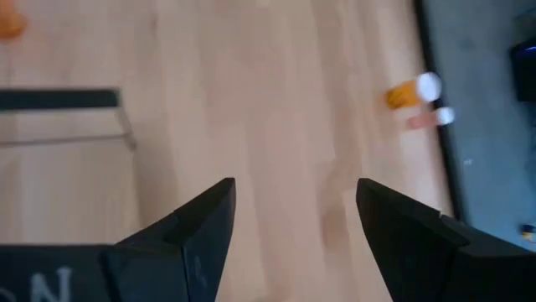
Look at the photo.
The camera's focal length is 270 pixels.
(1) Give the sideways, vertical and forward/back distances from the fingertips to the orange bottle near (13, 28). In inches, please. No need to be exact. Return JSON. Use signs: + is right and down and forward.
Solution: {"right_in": -10, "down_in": -3, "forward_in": 8}
